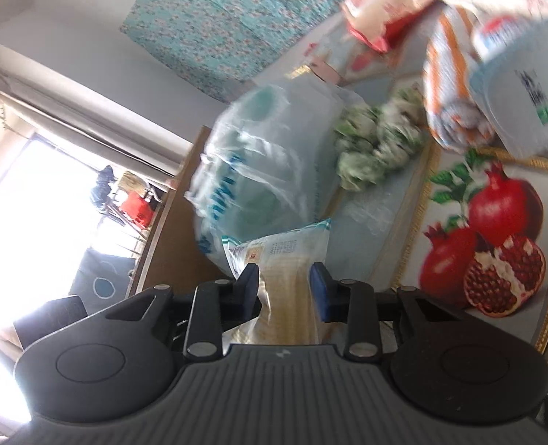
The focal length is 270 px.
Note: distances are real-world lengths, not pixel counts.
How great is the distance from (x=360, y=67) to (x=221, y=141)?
0.209 metres

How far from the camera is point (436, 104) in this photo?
0.346 feet

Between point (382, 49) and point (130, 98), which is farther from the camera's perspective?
point (130, 98)

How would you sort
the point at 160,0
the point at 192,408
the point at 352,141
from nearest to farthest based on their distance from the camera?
the point at 192,408 → the point at 352,141 → the point at 160,0

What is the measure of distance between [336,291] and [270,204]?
0.149m

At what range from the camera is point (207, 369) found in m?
0.056

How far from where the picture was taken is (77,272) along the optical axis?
2.115 m

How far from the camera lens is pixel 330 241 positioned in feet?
0.755

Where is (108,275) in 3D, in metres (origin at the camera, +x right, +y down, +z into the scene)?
(-1.621, 0.542, 2.313)

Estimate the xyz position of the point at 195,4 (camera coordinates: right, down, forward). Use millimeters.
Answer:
(-562, -1496, 1394)

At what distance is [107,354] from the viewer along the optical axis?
52 millimetres

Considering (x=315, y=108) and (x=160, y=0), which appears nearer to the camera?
(x=315, y=108)

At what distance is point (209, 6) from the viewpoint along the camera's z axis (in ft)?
4.633

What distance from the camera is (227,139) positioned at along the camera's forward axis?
275 mm

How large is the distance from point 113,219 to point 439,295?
122.64 inches

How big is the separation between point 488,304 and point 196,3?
2.114 m

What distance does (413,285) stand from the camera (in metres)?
0.144

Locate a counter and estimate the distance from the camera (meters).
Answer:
(371, 217), 0.198 meters
